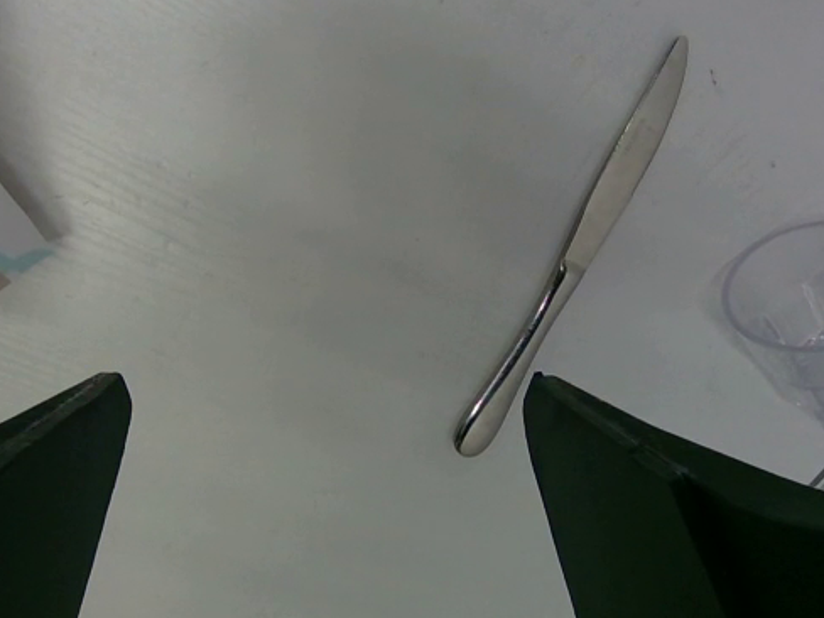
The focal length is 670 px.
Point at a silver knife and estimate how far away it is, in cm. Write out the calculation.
Location: (581, 238)
Edges: (463, 455), (686, 56)
Span in pixels = √((686 - 463)² + (455 - 56)²) = 457 px
Actual span ≈ 18.5 cm
Depth = focal length · actual span / span in pixels = 670 · 18.5 / 457 = 27.1 cm
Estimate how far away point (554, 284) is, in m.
0.273
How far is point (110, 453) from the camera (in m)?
0.139
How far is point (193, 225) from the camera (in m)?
0.252
